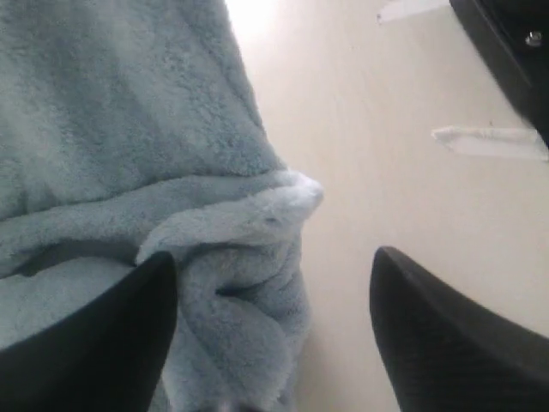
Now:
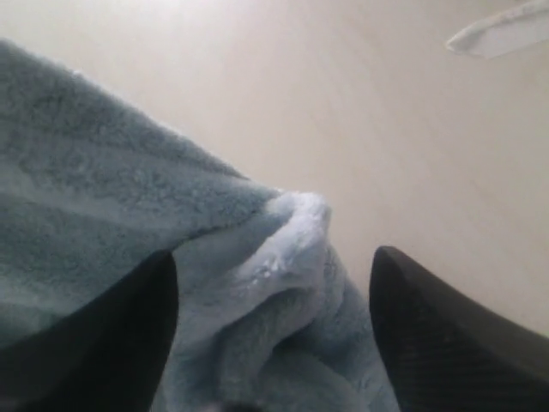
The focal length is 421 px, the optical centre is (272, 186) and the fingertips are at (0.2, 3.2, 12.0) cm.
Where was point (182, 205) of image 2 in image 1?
[224, 130]
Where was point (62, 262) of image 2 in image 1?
[94, 132]
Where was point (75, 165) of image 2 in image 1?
[183, 50]
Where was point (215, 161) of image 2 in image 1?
[258, 117]
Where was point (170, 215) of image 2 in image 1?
[212, 132]
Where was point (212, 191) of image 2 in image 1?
[248, 134]
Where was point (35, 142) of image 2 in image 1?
[172, 16]
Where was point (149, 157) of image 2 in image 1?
[225, 81]
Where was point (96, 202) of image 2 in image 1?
[175, 87]
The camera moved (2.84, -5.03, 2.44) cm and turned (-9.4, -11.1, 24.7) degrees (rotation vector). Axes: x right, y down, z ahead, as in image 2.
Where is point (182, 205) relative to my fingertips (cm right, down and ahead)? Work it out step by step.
Same point in image 1: (224, 130)
Lens distortion: small
Without the rotation = (224, 130) rotated by (9.4, 11.1, -24.7) degrees = (269, 69)
Disparity in y = 69 - 205 = -136 px
Pixels from centre = 69 - 186 = -117 px
Depth = (focal length * move down - pixels from centre * move ahead) / disparity = (421 * (-5.03) - (-117) * 2.44) / (-136) = (-2117.63 - (-285.48)) / (-136) = -1832.15 / (-136) = 13.5 cm
Right of the camera = (x - centre x) * depth / focal length = (182 - 272) * 13.5 / 421 = -2.9 cm
Down from the camera = (y - centre y) * depth / focal length = (205 - 186) * 13.5 / 421 = 0.6 cm
From the fingertips = (right, down, depth) - fingertips = (-2.9, 0.6, 13.5) - (0.2, 3.2, 12.0) = (-3.1, -2.6, 1.5) cm
Would the fingertips close on that exact spot? no
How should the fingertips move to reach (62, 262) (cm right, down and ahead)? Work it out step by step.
Same point in image 1: (94, 132)
Lens distortion: small
Without the rotation = (94, 132) rotated by (9.4, 11.1, -24.7) degrees = (159, 128)
Disparity in y = 128 - 262 = -134 px
Pixels from centre = 128 - 186 = -58 px
Depth = (focal length * move down - pixels from centre * move ahead) / disparity = (421 * (-5.03) - (-58) * 2.44) / (-134) = (-2117.63 - (-141.52)) / (-134) = -1976.11 / (-134) = 14.7 cm
Right of the camera = (x - centre x) * depth / focal length = (62 - 272) * 14.7 / 421 = -7.3 cm
Down from the camera = (y - centre y) * depth / focal length = (262 - 186) * 14.7 / 421 = 2.7 cm
From the fingertips = (right, down, depth) - fingertips = (-7.3, 2.7, 14.7) - (0.2, 3.2, 12.0) = (-7.5, -0.5, 2.7) cm
Would the fingertips close on that exact spot? no
